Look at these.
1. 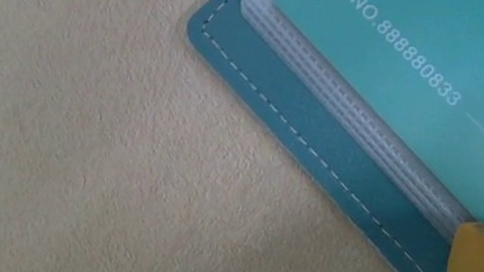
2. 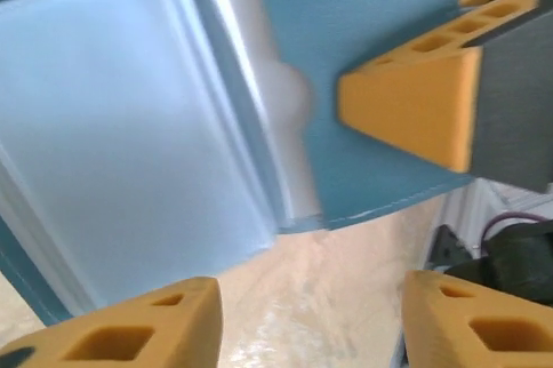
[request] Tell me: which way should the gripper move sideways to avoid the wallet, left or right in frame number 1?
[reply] left
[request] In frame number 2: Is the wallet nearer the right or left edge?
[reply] left
